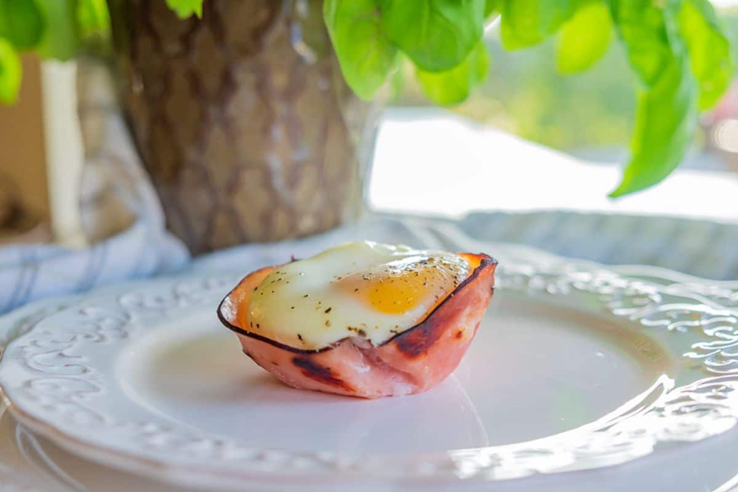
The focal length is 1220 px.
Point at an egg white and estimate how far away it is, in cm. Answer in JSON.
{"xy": [339, 307], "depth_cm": 33.9}
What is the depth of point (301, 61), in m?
0.47
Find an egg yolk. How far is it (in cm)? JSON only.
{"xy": [405, 283], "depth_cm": 34.2}
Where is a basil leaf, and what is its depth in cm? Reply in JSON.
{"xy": [661, 128], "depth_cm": 40.8}
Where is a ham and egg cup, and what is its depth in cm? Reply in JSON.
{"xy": [361, 317], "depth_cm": 33.6}
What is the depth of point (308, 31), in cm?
46.5
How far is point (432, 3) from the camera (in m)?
0.37
